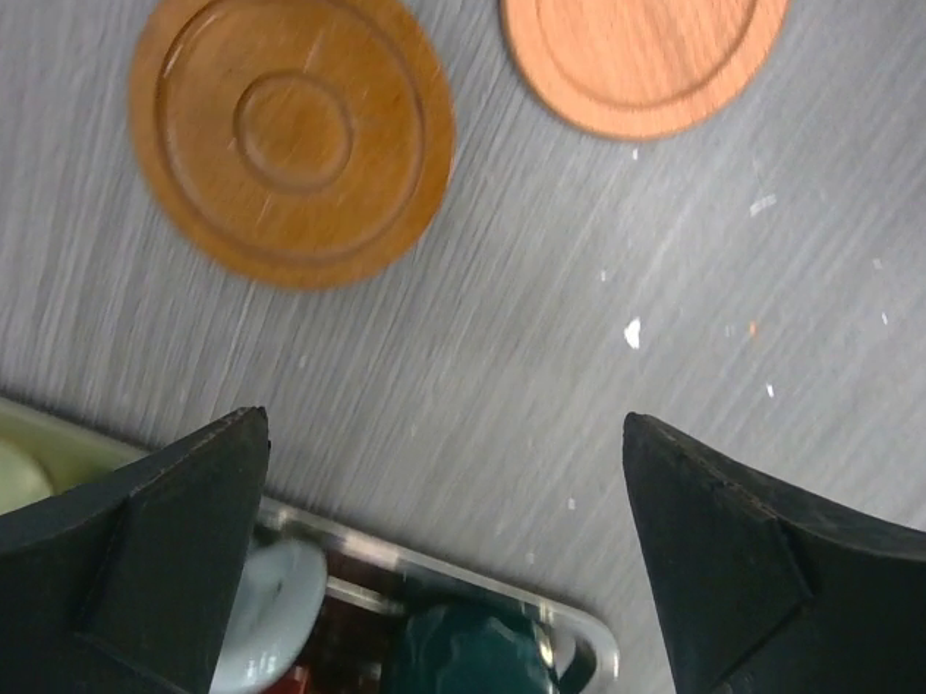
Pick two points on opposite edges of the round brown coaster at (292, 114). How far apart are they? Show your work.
Real size: about 10.8 cm
Edges: (134, 139), (453, 139)
Size in the image = 453 - 134 = 319 px
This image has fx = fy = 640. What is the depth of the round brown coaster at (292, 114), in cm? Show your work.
Distance from the camera = focal length * real size / size in the image = 640 * 10.8 / 319 = 21.7 cm
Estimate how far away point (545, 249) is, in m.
0.23
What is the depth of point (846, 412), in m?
0.26
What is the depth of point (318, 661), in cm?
31.6
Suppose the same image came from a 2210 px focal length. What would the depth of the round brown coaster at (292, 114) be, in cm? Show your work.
Distance from the camera = focal length * real size / size in the image = 2210 * 10.8 / 319 = 74.8 cm
